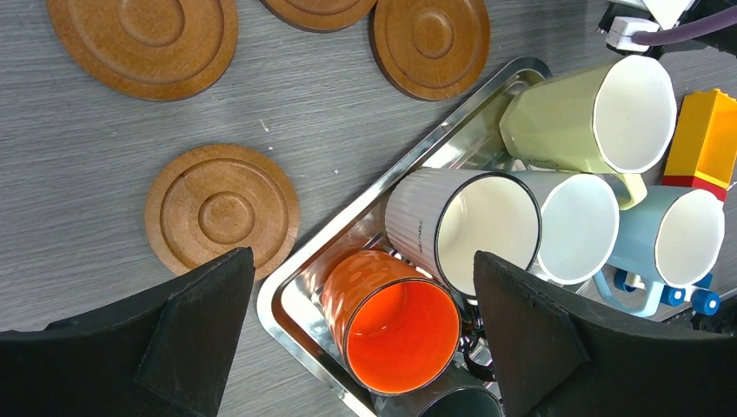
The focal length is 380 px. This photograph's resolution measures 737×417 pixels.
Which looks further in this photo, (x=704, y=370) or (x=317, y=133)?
(x=317, y=133)

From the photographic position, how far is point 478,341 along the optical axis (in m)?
0.342

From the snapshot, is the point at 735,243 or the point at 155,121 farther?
the point at 735,243

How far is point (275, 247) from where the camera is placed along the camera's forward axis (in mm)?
296

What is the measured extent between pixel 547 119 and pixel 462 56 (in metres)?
0.093

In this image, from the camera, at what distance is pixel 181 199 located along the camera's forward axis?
0.882 feet

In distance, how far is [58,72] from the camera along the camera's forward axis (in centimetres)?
24.1

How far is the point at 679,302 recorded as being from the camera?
39.5cm

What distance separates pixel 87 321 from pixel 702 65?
24.05 inches

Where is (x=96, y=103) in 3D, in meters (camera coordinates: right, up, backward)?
(-0.183, 0.072, -0.250)

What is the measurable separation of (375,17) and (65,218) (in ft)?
0.877

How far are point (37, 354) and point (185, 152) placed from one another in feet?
0.805

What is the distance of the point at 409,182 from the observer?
0.307m

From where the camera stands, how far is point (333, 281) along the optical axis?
305mm

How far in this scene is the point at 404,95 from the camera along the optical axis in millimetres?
322

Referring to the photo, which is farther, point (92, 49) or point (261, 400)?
point (261, 400)

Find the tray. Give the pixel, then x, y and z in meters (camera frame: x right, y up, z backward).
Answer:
(452, 130), at (0.076, 0.072, -0.338)

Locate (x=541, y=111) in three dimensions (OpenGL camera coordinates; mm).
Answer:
(137, 78, -294)

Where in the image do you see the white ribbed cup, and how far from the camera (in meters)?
(416, 216), 0.268 meters
